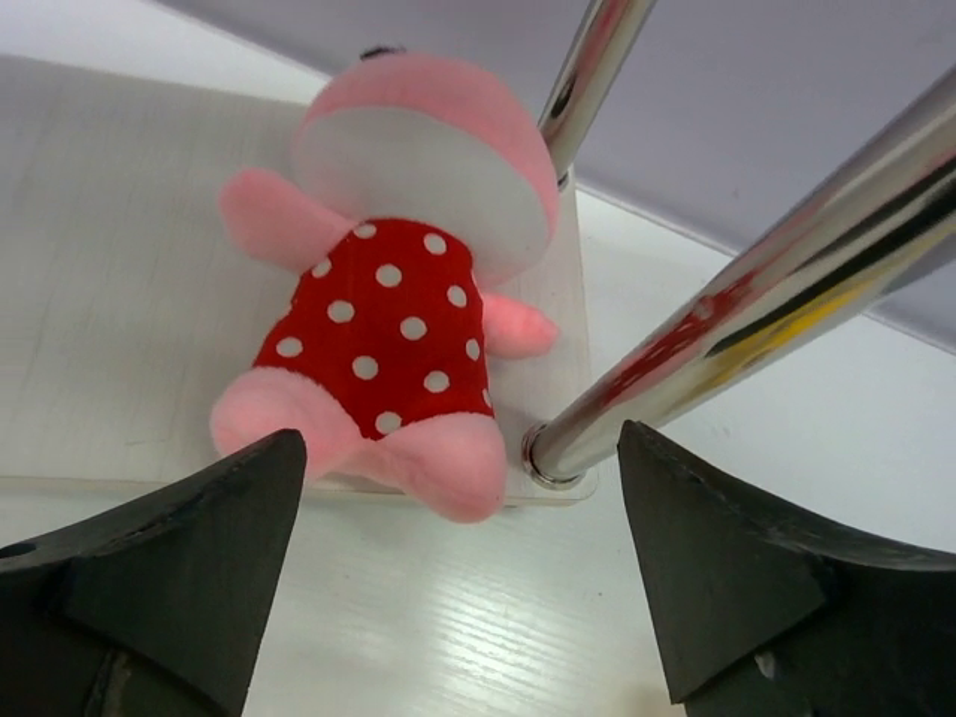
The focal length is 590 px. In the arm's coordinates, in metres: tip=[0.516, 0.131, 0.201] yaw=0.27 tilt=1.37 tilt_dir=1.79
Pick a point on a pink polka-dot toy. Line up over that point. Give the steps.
Pink polka-dot toy: at (381, 299)
Where the gripper would land: (427, 499)
Error right in the image ≈ -0.021 m
Error up in the image ≈ 0.058 m
Image right, in the arm's axes = (cos(yaw), sin(yaw)) = (cos(0.27), sin(0.27)) = (0.964, 0.267)
Image up, in the arm's axes = (-sin(yaw), cos(yaw)) = (-0.267, 0.964)
Move = error right · image right + error up · image up = -0.021 · (0.964, 0.267) + 0.058 · (-0.267, 0.964) = (-0.036, 0.050) m
Goal = tip + move = (0.516, 0.131) + (-0.036, 0.050) = (0.480, 0.181) m
Distance to move = √((-0.036)² + 0.050²) = 0.062 m
Lined up before the move (within 0.02 m)? 0.062 ≥ 0.02, so no
